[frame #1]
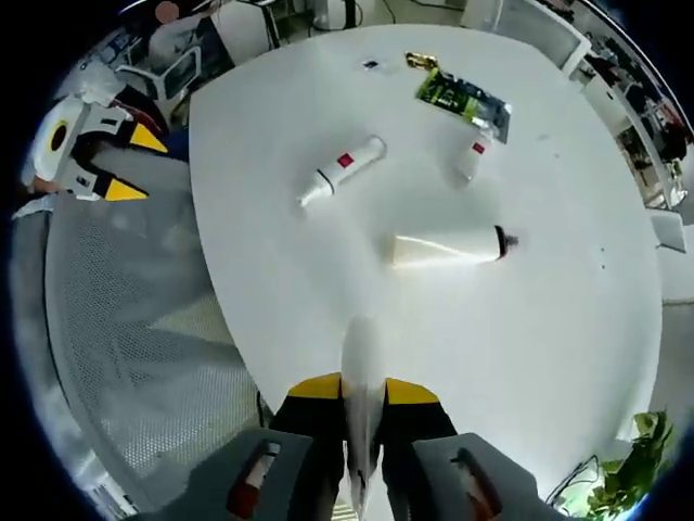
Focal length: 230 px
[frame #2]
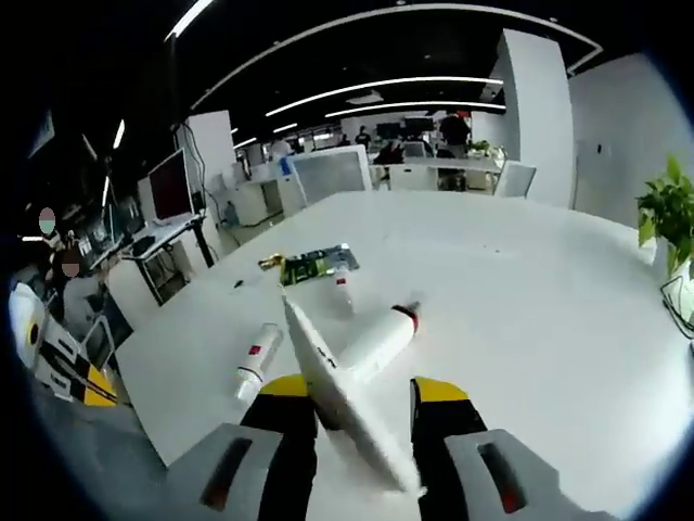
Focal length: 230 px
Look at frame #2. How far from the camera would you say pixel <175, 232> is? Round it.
52 cm.
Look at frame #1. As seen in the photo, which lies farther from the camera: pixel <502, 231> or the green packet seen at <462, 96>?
The green packet seen at <462, 96>.
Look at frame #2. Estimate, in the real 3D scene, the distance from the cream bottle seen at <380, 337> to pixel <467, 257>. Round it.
29 cm.
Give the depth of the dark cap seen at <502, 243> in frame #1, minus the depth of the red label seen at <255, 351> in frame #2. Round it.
-3 cm.
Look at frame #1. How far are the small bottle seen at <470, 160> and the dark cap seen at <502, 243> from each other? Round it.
11 cm.
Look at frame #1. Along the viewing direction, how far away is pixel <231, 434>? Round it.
18 cm.
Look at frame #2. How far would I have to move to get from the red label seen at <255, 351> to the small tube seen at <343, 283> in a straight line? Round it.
17 cm.
